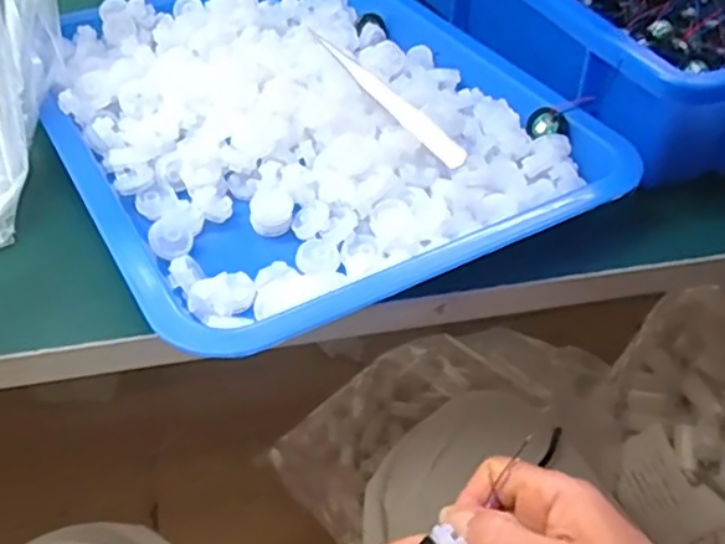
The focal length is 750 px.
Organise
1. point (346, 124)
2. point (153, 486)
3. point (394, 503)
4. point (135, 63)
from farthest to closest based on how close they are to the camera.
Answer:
1. point (153, 486)
2. point (394, 503)
3. point (135, 63)
4. point (346, 124)

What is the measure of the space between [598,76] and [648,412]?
0.399 m

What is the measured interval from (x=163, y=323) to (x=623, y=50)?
262 mm

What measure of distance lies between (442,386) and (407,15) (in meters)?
0.514

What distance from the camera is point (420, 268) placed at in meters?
0.350

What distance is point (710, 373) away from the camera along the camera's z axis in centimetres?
64.4

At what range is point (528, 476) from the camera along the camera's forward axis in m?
0.331

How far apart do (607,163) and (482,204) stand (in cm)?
7.3

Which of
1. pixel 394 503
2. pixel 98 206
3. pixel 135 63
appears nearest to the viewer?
pixel 98 206

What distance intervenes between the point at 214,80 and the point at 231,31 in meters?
0.062

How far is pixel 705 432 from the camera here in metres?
0.641

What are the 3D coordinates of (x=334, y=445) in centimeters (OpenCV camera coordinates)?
(-3.5, 21.8, 93.9)

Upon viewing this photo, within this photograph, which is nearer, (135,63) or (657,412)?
(135,63)

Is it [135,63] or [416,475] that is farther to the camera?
[416,475]

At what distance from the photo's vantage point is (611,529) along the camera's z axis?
0.298m

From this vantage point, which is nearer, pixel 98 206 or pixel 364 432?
pixel 98 206

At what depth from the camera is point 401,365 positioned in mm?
991

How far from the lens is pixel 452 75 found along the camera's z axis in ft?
1.536

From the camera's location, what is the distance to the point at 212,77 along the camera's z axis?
43.2 cm

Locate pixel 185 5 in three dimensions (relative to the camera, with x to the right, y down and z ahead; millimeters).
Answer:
(-121, -181, 508)

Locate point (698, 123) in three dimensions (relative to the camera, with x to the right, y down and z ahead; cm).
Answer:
(17.0, -7.5, 37.7)

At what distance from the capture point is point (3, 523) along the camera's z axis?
1040mm

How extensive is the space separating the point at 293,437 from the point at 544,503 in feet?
2.489
